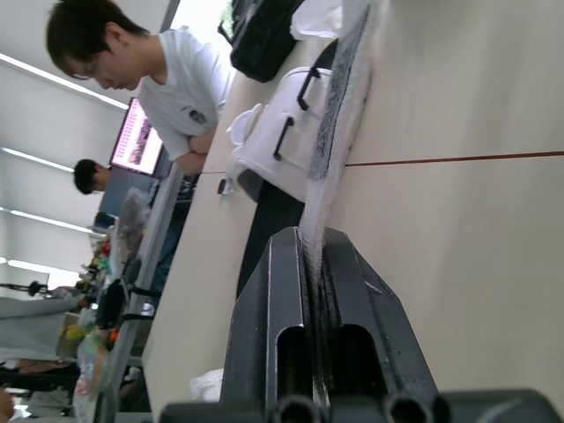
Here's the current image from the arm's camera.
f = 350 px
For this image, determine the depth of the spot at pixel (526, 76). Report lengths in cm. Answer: 17.6
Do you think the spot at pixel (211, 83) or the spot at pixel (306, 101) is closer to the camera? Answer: spot at pixel (306, 101)
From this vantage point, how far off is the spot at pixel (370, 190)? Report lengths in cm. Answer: 25.5
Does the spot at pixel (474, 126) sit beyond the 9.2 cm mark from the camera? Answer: Yes.
